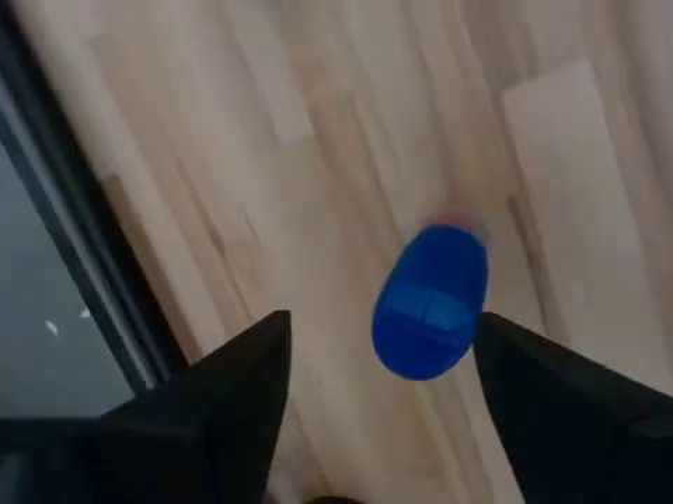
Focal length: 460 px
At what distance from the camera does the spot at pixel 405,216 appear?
25.3 cm
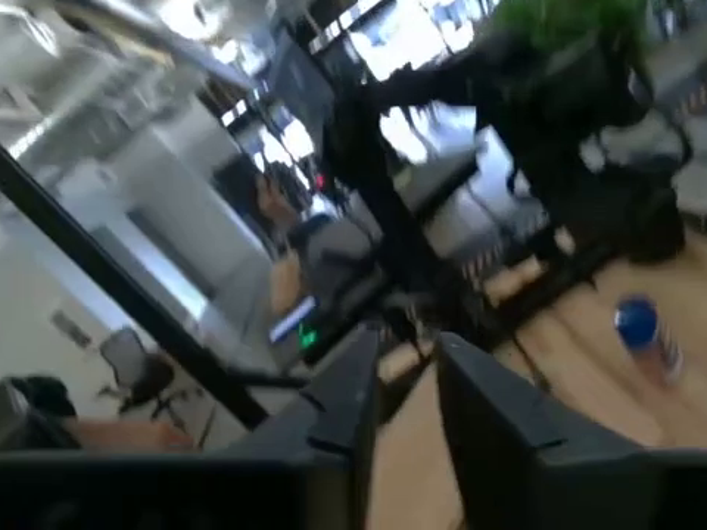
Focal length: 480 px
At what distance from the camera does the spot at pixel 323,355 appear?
114.4 cm
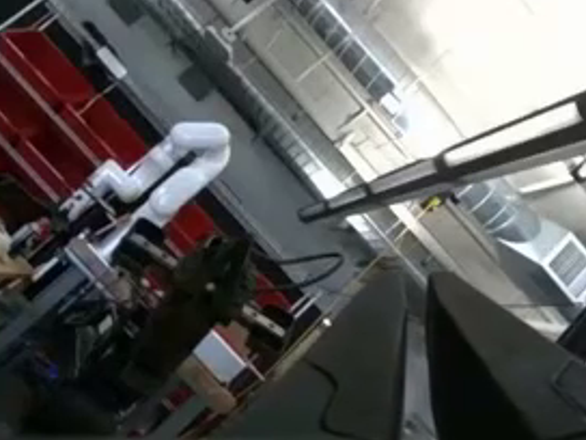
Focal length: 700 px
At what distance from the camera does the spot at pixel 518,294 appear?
474.6 cm
